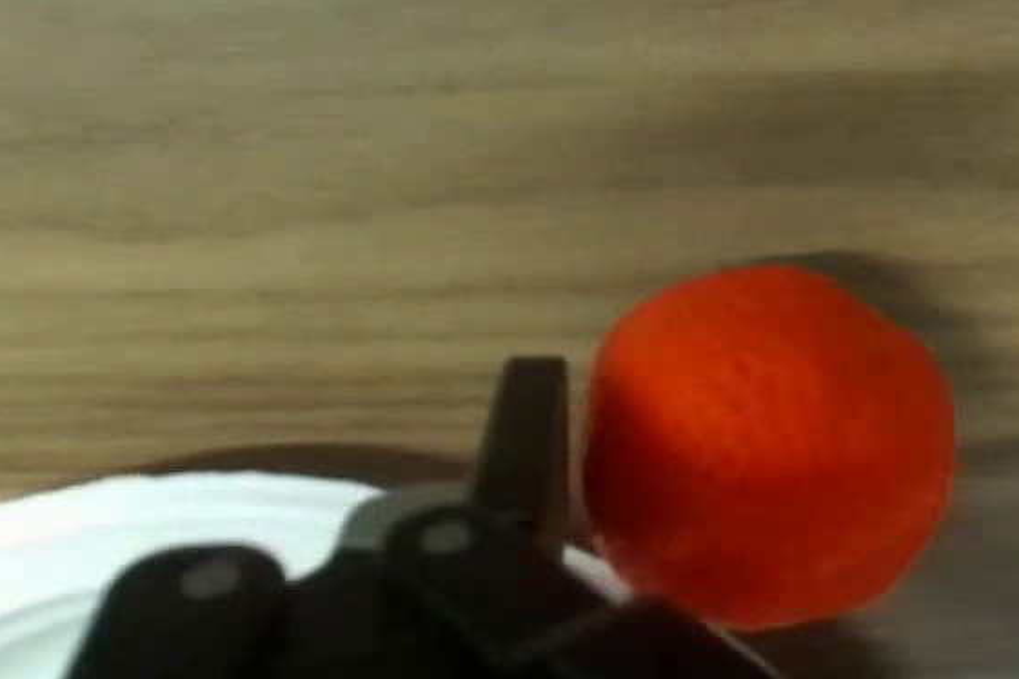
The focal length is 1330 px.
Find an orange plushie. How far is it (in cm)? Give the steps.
Location: (772, 403)
Edge pixels: (587, 447), (954, 447)
Size in the image = 954 - 587 = 367 px
True size ≈ 4.3 cm
Depth = focal length × true size / size in the image = 1330 × 4.3 / 367 = 15.6 cm
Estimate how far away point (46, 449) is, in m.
0.201
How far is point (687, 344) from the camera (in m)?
0.153
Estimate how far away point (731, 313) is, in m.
0.155
